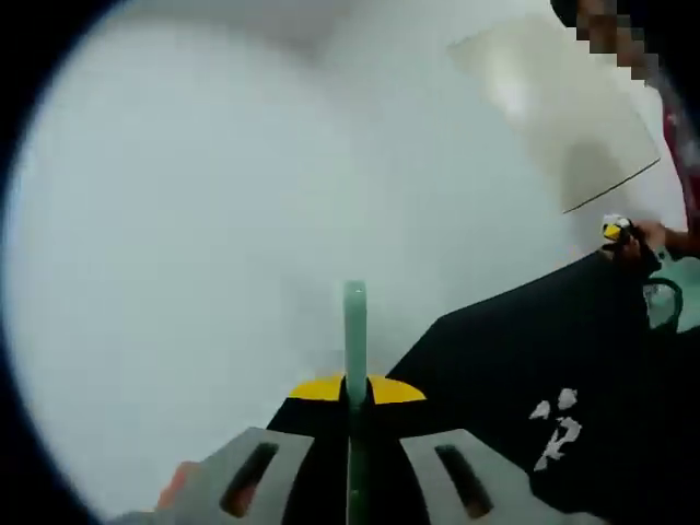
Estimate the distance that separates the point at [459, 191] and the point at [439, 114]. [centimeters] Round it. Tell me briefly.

The 3D distance between the point at [459, 191] and the point at [439, 114] comes to 29 cm.

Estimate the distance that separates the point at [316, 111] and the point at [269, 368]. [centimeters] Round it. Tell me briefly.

The 3D distance between the point at [316, 111] and the point at [269, 368] comes to 75 cm.

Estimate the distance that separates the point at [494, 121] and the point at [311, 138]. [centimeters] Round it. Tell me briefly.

The 3D distance between the point at [494, 121] and the point at [311, 138] comes to 58 cm.

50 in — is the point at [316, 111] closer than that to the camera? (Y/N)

Y.

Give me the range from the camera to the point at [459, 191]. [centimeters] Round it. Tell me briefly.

Seen from the camera, the point at [459, 191] lies at a depth of 66 cm.

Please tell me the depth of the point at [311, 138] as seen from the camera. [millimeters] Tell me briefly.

The distance between the lens and the point at [311, 138] is 554 mm.

